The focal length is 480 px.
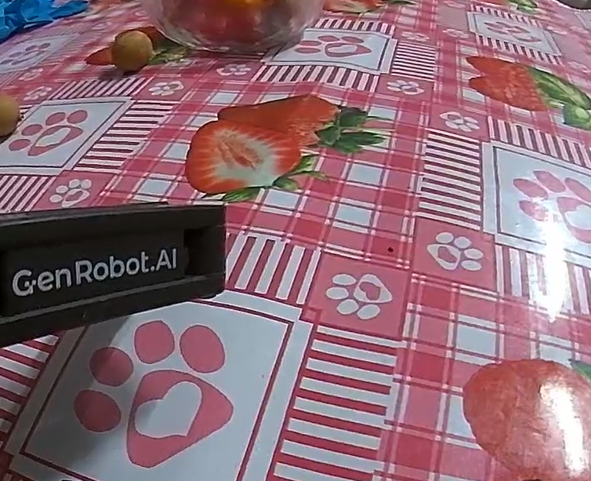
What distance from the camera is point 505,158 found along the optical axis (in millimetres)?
206

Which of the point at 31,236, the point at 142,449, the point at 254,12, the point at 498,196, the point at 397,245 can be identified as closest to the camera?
the point at 31,236

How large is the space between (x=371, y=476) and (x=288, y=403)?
0.03 metres

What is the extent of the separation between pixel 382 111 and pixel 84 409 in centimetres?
18.6

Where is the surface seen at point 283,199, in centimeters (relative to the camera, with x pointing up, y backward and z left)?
(1.5, -18.1, 0.5)

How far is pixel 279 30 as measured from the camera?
28.0 centimetres

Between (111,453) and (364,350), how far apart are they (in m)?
0.08

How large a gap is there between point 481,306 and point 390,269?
0.105ft

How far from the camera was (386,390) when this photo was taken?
0.406 feet

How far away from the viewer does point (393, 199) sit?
182 mm

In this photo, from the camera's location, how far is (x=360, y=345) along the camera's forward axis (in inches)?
5.29

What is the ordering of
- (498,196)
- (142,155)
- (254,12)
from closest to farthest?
(498,196), (142,155), (254,12)

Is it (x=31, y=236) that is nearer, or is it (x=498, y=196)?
(x=31, y=236)

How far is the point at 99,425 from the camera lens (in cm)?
11.6

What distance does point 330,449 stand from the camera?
0.11 metres

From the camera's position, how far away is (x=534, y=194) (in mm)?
188

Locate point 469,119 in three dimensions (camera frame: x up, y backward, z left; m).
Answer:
(0.065, -0.229, -0.087)

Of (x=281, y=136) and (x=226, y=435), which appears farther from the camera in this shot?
(x=281, y=136)

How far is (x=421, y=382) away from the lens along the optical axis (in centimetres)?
12.5

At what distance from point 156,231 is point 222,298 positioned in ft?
0.20

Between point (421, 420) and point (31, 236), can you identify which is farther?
point (421, 420)

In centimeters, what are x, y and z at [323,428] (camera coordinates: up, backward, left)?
(-4.8, -11.6, -0.7)

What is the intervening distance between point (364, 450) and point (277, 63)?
0.23 metres
